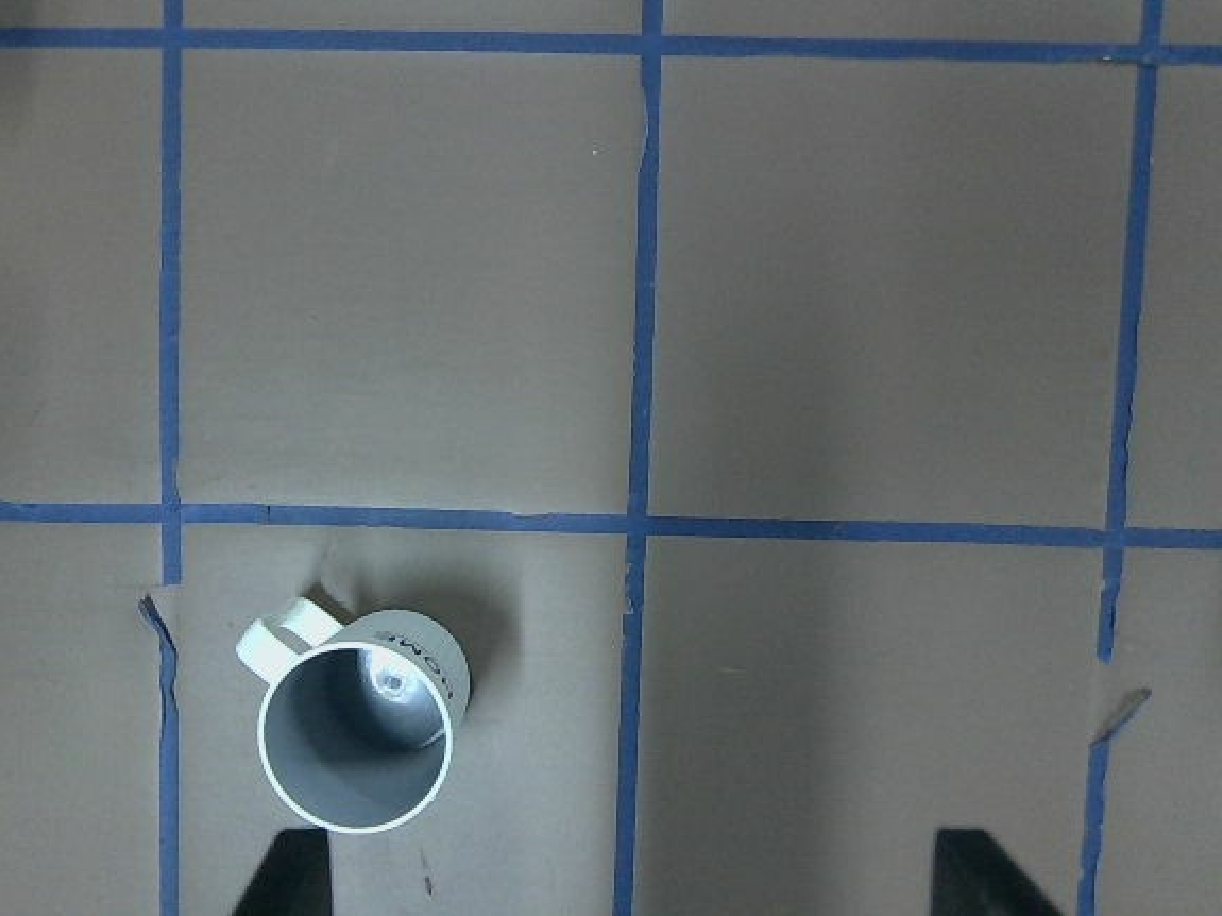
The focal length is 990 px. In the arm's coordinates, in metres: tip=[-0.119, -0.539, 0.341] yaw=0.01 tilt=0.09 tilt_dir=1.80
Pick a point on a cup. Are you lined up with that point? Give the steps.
Cup: at (364, 702)
Going straight down, the gripper lands at: (592, 595)
Offset right in the picture ~ -0.120 m
Offset up in the picture ~ -0.055 m
Picture right, in the arm's axes = (cos(yaw), sin(yaw)) = (cos(0.01), sin(0.01)) = (1.000, 0.010)
Picture up, in the arm's axes = (-sin(yaw), cos(yaw)) = (-0.010, 1.000)
Move = offset right * picture right + offset up * picture up = -0.120 * (1.000, 0.010) + (-0.055) * (-0.010, 1.000) = (-0.119, -0.056) m
Target = tip + move = (-0.119, -0.539) + (-0.119, -0.056) = (-0.238, -0.595) m
Length of the move = sqrt((-0.119)**2 + (-0.056)**2) = 0.132 m
Lined up (within 0.02 m)? 0.132 >= 0.02, so no
